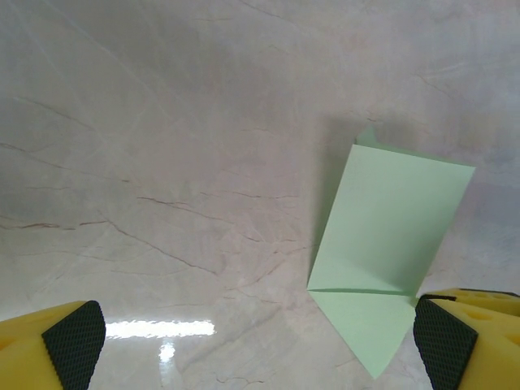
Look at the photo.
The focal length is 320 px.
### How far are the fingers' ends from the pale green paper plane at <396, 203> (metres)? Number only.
0.143

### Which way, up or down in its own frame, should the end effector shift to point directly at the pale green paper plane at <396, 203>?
down

